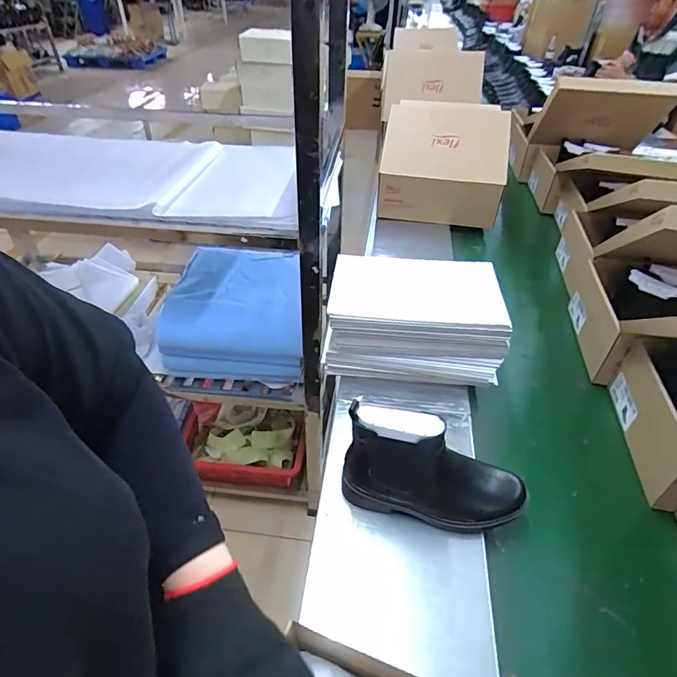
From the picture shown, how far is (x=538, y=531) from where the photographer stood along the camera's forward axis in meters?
0.633

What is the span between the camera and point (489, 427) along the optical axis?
0.766 meters

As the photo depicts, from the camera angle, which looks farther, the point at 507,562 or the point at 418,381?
the point at 418,381

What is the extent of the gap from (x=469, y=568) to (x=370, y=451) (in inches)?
7.64

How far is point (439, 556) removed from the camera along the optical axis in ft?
1.881

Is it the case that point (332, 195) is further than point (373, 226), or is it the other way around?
point (373, 226)

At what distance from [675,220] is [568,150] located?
90.5cm

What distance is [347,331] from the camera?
0.755 m

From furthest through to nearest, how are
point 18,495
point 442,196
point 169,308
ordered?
point 442,196
point 169,308
point 18,495

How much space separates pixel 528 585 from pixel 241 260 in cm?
93.1

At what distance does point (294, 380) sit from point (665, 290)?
789 mm

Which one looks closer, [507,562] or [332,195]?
[507,562]

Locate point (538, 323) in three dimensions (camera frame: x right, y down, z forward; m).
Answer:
(0.459, -0.035, 1.006)

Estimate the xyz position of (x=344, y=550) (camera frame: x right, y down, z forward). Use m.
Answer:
(0.008, 0.282, 0.583)

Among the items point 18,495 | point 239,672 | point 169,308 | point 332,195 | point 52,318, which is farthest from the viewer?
point 169,308

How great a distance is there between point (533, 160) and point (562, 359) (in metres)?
1.036

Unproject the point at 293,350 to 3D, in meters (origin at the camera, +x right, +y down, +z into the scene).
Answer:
(-0.103, 0.026, 0.998)

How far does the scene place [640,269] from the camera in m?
0.865

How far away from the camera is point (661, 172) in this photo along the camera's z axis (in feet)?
3.487

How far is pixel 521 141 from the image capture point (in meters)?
1.682

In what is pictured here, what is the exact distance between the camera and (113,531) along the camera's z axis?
0.752 feet

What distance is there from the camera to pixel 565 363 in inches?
34.41

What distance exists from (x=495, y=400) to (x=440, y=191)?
2.165 feet
